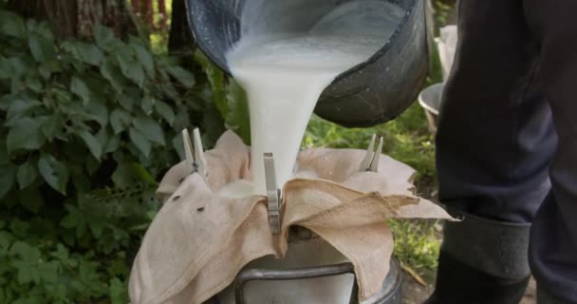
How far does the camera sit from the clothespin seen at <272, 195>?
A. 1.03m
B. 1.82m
A.
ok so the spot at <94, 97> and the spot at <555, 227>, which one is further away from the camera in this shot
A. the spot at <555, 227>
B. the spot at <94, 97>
B.
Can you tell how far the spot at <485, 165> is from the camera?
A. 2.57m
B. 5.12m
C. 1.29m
C.
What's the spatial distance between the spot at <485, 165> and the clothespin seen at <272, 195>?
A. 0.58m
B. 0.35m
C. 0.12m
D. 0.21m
B.
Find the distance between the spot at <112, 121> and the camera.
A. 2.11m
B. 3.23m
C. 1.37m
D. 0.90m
C.
